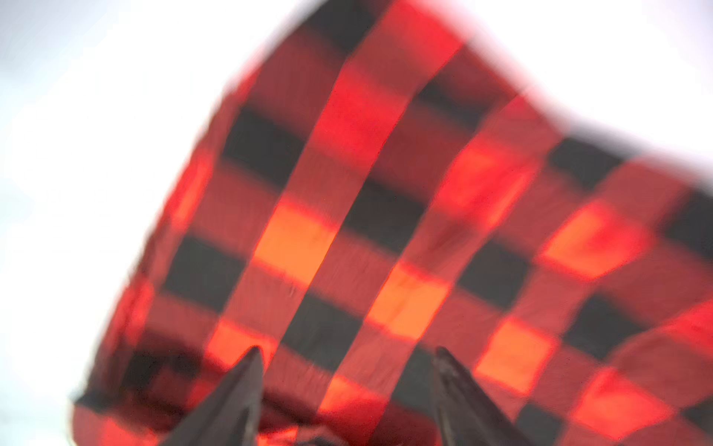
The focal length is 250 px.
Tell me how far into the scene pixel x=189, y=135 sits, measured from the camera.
roughly 0.153 meters
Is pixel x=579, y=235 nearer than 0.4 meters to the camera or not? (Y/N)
Y
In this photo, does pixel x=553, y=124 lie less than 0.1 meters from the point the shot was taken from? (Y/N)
N
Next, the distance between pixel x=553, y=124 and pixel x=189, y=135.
roughly 0.227 meters
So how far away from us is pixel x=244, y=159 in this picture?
roughly 0.155 meters
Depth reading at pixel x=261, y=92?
roughly 0.151 meters
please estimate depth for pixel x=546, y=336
roughly 0.168 meters
